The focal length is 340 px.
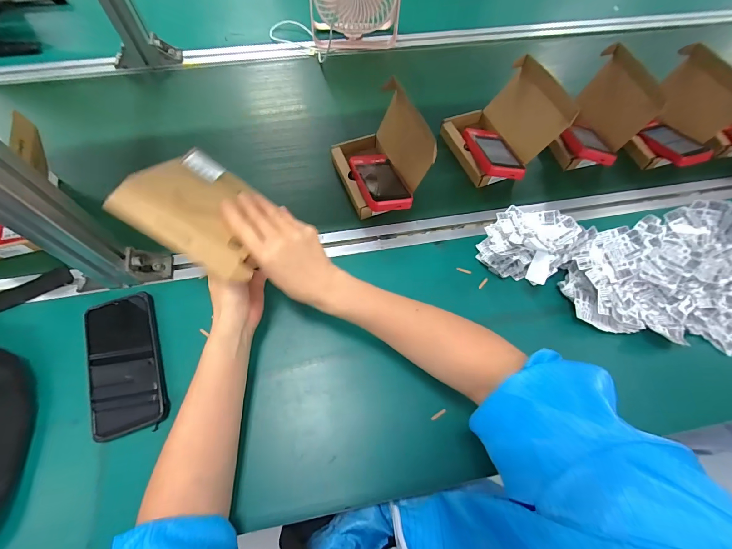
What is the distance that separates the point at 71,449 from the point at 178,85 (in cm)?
62.4

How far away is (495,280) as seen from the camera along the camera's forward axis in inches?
19.33

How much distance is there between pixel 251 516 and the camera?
1.161 feet

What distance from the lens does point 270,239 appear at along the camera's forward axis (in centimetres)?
35.5

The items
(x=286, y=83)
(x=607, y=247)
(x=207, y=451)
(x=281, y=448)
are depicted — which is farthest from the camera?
(x=286, y=83)

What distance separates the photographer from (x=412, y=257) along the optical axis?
50.2cm

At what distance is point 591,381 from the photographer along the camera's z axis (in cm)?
27.4

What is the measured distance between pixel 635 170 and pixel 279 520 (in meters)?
0.766

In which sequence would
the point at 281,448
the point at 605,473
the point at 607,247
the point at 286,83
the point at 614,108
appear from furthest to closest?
the point at 286,83 → the point at 614,108 → the point at 607,247 → the point at 281,448 → the point at 605,473

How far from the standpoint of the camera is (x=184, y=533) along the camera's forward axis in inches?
11.02

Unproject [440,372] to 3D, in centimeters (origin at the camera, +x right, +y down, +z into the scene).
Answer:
(7.7, 10.0, 35.2)

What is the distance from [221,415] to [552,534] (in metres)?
0.293

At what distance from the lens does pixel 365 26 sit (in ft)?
2.232

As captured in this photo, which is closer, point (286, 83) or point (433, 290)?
point (433, 290)

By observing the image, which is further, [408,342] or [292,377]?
[292,377]

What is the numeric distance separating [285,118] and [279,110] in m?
0.022

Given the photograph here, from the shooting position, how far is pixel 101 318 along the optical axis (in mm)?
427

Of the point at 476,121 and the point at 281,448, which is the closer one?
the point at 281,448

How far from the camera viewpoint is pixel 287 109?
0.632 meters

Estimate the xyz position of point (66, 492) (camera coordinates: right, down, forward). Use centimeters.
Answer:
(-31.6, 23.1, 36.3)

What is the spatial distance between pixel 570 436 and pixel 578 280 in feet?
0.973

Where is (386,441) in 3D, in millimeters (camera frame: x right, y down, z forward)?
(24, 199, 408)

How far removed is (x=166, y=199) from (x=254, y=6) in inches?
45.56
